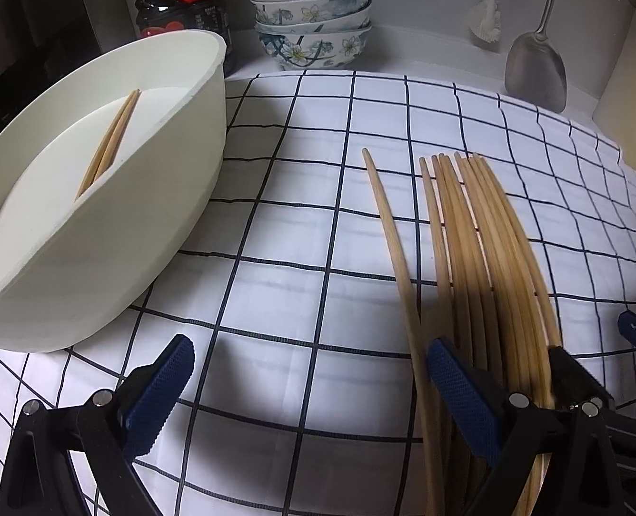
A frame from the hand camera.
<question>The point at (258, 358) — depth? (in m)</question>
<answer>0.124 metres.</answer>
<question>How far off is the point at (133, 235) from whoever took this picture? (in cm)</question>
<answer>Roughly 10.0 centimetres.</answer>
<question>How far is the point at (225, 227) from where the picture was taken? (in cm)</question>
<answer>It's 16.1 centimetres away.</answer>
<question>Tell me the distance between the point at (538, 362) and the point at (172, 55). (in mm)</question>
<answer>346 millimetres or so.</answer>
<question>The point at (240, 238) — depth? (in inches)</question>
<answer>It's about 6.2 inches away.</answer>
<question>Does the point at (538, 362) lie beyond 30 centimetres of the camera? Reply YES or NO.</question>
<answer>NO</answer>
